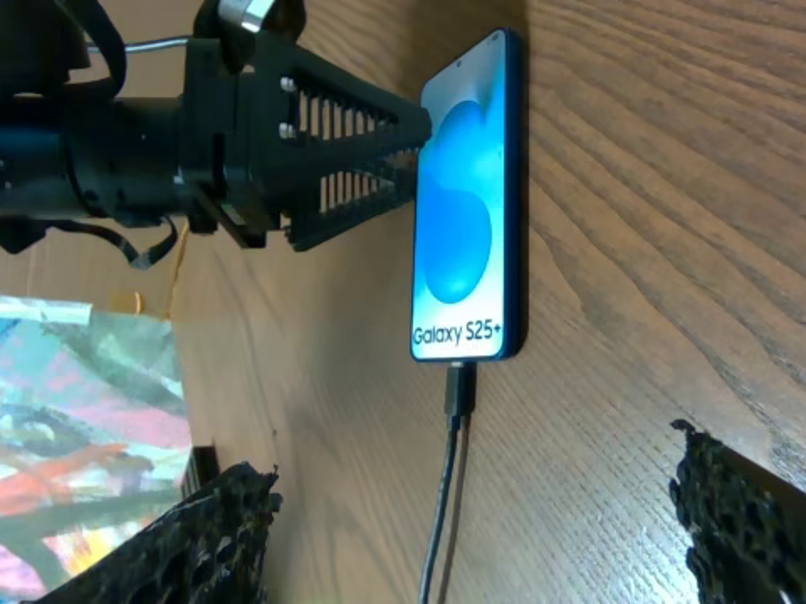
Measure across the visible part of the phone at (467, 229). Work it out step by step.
Actual span ≈ 15.5 cm
Opposite edges: (464, 359), (472, 47)
Span in the image = √((472 - 464)² + (359 - 47)²) = 312 px
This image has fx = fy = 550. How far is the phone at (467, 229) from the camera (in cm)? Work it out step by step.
Distance from the camera = focal length × actual span / span in the image = 550 × 15.5 / 312 = 27.3 cm
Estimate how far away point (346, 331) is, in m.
0.362
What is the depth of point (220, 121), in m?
0.219
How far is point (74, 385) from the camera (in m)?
0.872
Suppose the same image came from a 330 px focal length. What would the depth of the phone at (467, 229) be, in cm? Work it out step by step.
Distance from the camera = focal length × actual span / span in the image = 330 × 15.5 / 312 = 16.4 cm
